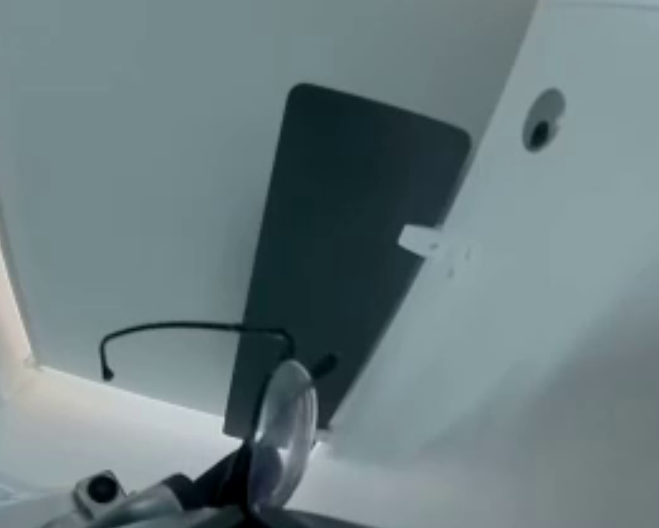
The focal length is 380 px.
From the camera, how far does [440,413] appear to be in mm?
422

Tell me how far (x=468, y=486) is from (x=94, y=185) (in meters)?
0.80

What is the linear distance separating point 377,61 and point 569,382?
0.51 metres

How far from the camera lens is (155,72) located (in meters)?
0.58

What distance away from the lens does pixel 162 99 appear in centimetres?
60.7

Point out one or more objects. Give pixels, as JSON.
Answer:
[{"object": "thin wire glasses", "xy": [284, 418]}]

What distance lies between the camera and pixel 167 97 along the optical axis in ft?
1.98

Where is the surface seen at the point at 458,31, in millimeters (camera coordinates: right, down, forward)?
(198, -346, 536)

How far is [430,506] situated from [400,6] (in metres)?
0.65

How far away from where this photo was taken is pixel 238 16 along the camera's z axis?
1.770 feet

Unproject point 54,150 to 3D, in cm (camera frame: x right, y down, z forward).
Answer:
(-53.7, -24.8, 63.8)

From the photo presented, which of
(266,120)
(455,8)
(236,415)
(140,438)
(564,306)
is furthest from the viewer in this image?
(140,438)

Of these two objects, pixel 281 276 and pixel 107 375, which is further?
pixel 107 375

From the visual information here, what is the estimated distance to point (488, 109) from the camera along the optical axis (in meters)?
0.59

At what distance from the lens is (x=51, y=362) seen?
37.55 inches

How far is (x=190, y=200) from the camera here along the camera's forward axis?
0.70 metres

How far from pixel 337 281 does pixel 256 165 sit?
255mm

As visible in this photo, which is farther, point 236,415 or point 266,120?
point 236,415
